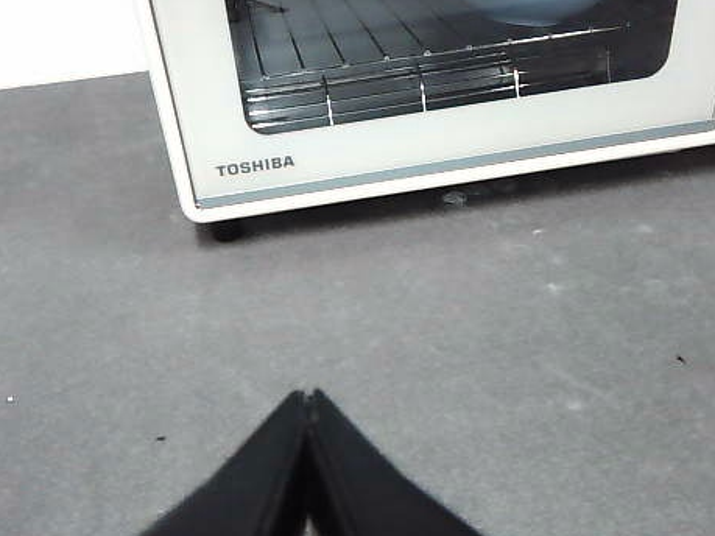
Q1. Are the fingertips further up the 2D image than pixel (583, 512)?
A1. Yes.

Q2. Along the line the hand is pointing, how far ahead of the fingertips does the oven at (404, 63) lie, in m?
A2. 0.266 metres more.

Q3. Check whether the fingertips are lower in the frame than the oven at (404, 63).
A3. Yes.

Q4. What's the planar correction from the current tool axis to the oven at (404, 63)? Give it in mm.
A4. Shift 48 millimetres to the right and 44 millimetres up.

